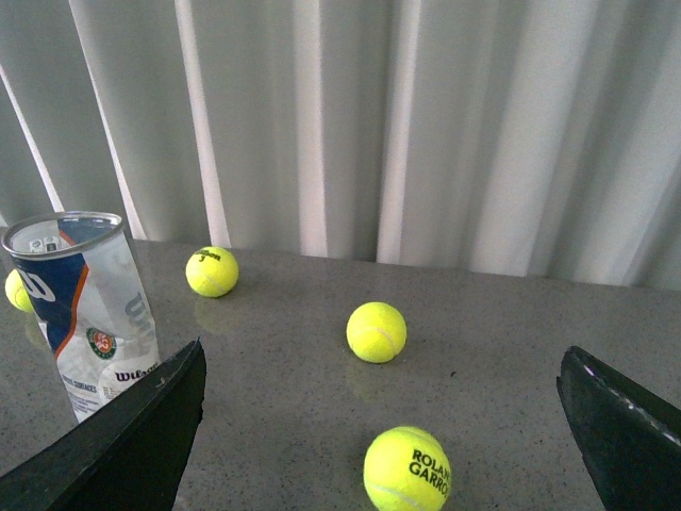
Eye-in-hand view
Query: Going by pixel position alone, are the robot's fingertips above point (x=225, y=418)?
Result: yes
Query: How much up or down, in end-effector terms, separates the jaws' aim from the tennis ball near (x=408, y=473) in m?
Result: 0.210 m down
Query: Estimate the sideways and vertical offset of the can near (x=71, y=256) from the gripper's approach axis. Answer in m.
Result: 0.165 m to the left / 0.051 m down
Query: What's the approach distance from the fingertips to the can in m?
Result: 0.137 m
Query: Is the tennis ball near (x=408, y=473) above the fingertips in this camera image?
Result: no
